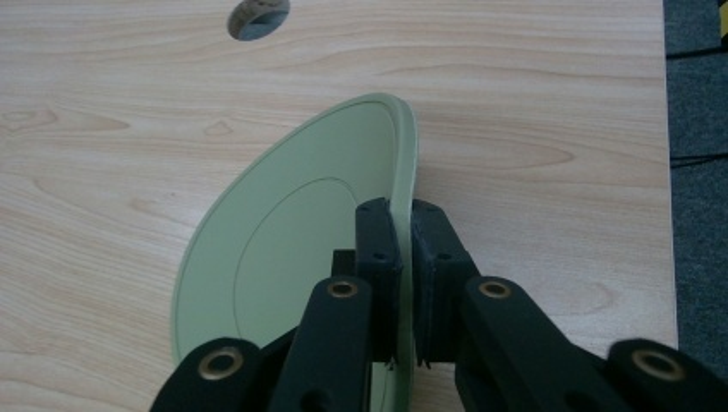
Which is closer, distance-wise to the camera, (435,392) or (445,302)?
(445,302)

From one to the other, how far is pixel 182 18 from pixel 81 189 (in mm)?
152

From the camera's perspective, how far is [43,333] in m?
0.203

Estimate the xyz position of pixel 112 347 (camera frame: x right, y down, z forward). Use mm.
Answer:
(-129, 73, 191)

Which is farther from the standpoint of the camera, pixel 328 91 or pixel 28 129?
pixel 28 129

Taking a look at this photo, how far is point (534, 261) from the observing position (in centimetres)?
16.1

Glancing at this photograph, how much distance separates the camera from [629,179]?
0.165 metres

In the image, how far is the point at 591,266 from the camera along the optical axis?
6.11 inches

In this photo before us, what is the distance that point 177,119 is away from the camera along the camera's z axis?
247 millimetres

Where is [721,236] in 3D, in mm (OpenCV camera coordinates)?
(701, 60, 726)

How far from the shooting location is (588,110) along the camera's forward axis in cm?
18.3

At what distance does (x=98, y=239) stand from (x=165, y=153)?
64mm

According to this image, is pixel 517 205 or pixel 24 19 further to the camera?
pixel 24 19

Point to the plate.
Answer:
[292, 239]

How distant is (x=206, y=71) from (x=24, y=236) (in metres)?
0.157

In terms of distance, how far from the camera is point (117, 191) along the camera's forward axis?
0.233 metres

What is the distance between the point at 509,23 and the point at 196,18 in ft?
0.752

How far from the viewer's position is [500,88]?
0.199 m
